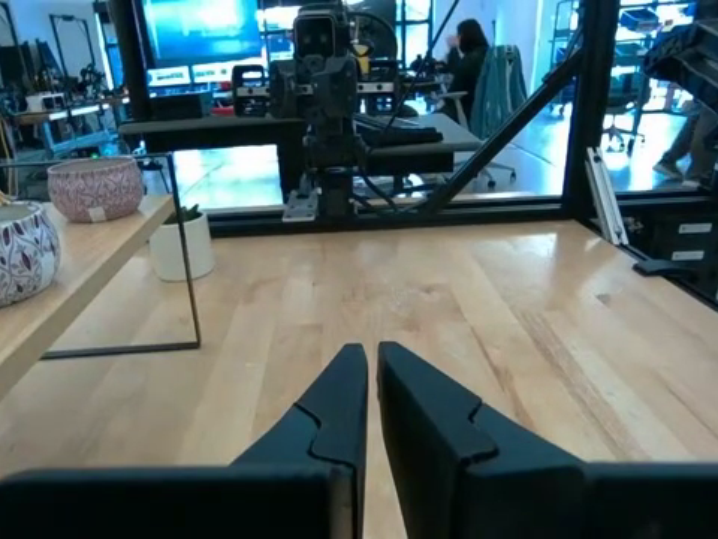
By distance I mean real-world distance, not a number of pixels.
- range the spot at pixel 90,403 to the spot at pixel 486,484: 401 mm
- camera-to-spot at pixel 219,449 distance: 324 mm
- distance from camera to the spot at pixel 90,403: 371 mm
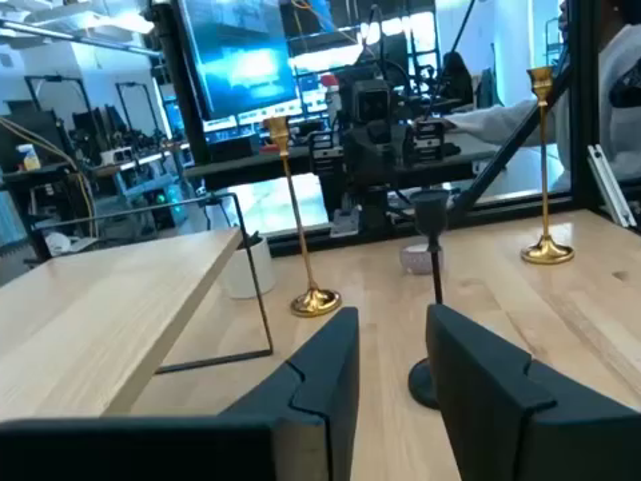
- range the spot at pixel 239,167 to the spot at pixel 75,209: 3715 mm
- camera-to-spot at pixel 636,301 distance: 422 mm
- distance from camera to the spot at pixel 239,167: 1099 mm
